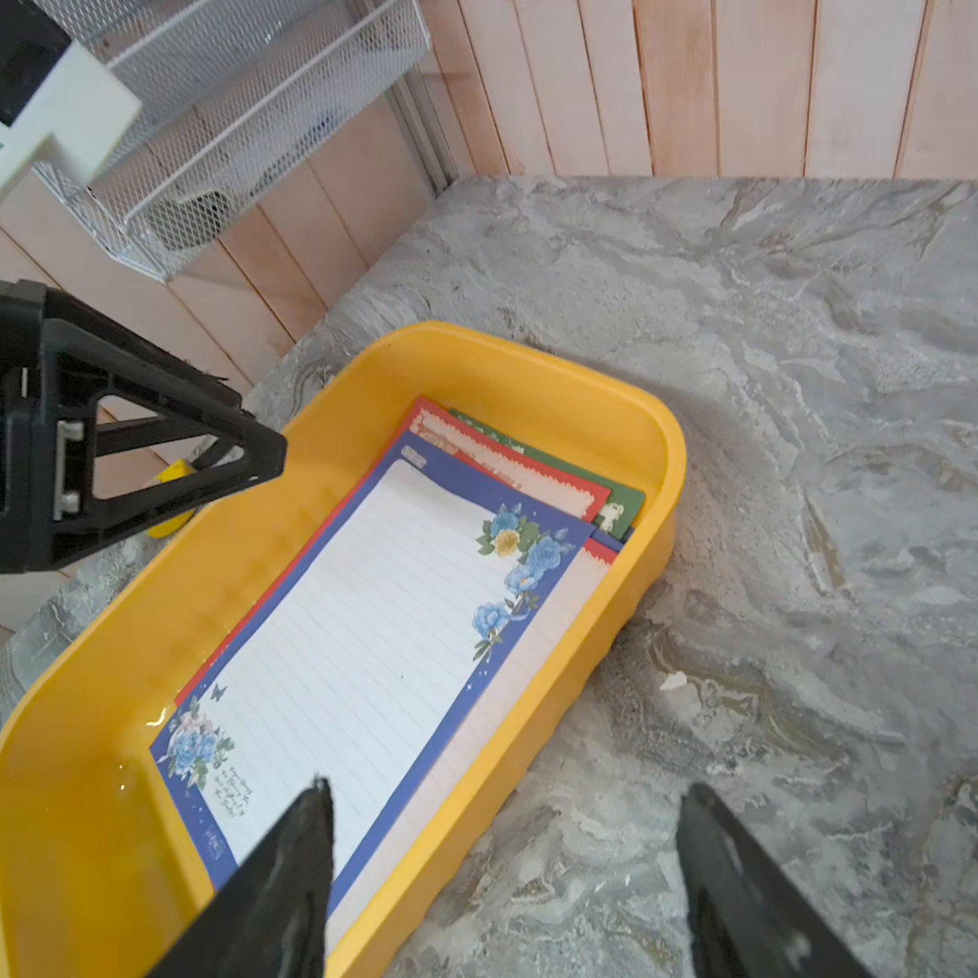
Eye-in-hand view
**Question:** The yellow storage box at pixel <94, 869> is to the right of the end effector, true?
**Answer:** no

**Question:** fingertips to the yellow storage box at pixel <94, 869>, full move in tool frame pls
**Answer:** 8.3 in left, then 7.7 in down, then 4.4 in forward

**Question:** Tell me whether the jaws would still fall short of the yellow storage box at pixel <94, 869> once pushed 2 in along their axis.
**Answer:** yes

